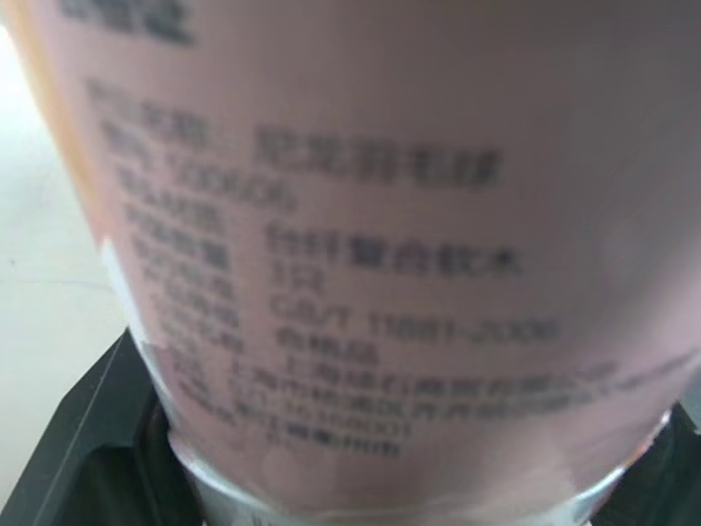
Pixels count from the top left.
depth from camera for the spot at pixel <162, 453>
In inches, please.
2.4 inches
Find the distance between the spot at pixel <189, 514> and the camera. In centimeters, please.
6.7 centimeters
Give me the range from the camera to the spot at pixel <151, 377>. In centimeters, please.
6.4 centimeters
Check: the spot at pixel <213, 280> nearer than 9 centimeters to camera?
Yes
